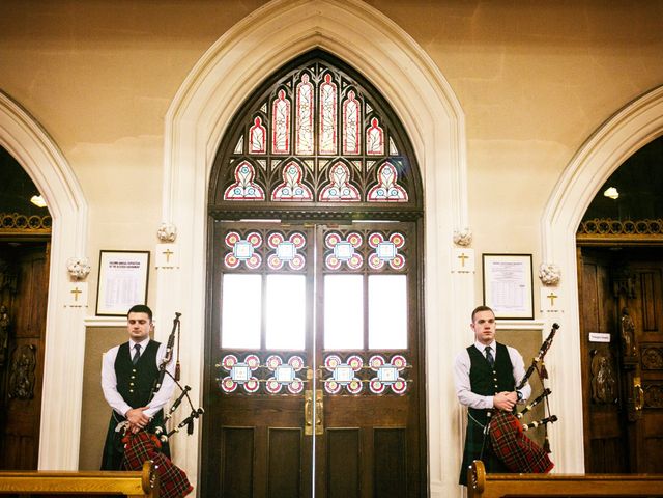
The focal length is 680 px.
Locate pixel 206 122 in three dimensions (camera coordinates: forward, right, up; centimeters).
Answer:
(506, -93, 93)

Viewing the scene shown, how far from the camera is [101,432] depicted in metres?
4.73

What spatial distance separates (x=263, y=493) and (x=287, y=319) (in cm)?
124

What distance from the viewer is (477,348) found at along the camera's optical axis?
428 cm

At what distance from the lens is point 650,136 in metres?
5.08

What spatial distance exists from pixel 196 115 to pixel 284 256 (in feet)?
4.03

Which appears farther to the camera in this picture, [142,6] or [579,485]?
[142,6]

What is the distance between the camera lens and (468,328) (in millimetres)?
4781

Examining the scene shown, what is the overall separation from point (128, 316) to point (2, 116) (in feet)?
6.32

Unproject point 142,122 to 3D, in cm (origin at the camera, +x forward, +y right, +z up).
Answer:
(503, -139, 93)

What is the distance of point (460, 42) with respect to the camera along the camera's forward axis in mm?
5137

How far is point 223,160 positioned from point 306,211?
0.76 meters

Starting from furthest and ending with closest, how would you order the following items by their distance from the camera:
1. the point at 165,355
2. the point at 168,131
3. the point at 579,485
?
1. the point at 168,131
2. the point at 165,355
3. the point at 579,485

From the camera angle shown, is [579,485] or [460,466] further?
[460,466]

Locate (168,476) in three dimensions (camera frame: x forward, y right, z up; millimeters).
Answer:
(3986, -954, -1330)

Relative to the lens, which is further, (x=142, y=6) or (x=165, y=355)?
(x=142, y=6)

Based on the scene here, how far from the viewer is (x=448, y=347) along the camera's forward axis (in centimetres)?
480

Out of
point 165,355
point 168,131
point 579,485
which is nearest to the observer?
point 579,485

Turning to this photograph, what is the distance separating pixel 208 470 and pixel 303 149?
2.47m

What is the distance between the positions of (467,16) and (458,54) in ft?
1.02

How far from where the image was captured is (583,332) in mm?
5324

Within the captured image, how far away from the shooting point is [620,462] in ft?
17.5

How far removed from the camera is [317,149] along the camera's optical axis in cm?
527
